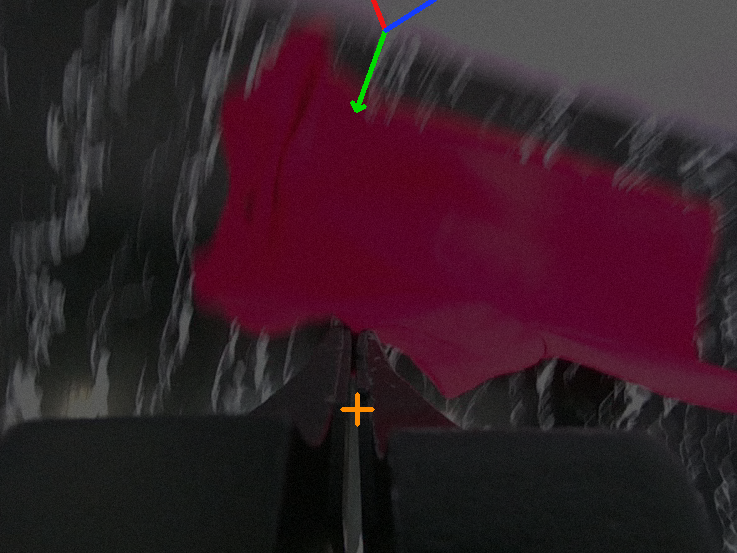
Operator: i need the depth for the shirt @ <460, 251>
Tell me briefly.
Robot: Approximately 518 mm.
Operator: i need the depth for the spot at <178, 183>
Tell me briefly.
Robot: Depth: 454 mm.
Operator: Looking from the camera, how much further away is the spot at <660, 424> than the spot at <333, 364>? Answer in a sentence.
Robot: The spot at <660, 424> is farther by 460 mm.
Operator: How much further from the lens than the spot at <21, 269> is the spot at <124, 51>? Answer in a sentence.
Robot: Depth difference is 63 mm.
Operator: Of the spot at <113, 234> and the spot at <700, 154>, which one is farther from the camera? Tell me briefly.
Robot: The spot at <700, 154>, I'd say.
